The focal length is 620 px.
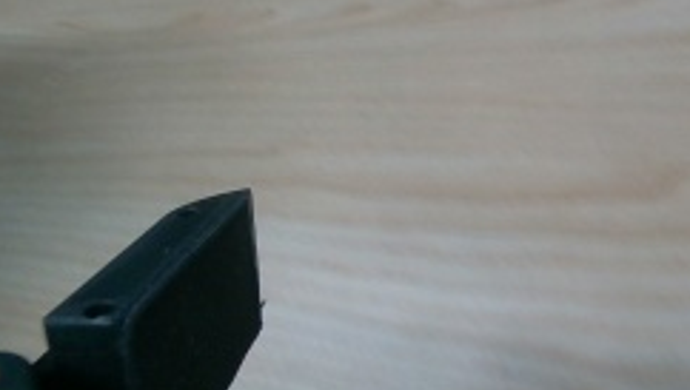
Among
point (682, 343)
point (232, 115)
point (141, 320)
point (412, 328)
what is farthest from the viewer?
point (232, 115)

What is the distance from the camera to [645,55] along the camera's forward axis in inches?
7.89

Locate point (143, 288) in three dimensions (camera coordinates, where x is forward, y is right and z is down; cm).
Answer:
(7.3, -2.2, 1.0)

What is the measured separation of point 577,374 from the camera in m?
0.133

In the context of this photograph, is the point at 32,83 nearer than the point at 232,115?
No

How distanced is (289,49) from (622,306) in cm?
18.3

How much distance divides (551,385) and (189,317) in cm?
8.8

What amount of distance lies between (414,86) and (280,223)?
0.238 feet

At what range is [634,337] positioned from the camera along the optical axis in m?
0.134

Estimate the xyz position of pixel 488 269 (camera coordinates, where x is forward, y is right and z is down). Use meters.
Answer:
(0.160, 0.038, 0.020)

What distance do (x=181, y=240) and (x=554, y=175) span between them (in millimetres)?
124

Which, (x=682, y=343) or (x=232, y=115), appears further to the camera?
(x=232, y=115)

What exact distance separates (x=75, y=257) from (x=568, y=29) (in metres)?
0.190

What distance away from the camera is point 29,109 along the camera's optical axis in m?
0.302

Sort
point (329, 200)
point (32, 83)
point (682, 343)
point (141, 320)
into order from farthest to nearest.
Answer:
point (32, 83)
point (329, 200)
point (682, 343)
point (141, 320)

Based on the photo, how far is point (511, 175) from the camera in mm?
181

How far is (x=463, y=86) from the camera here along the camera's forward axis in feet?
0.716

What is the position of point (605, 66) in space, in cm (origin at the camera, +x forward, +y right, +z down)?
(20.2, 8.9, -4.4)

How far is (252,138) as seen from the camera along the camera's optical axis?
23.4cm

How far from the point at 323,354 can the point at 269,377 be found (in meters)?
0.014

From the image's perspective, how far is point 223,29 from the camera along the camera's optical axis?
0.997 feet

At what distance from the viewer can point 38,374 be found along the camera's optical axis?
0.228ft

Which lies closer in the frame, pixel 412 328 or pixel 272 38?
pixel 412 328
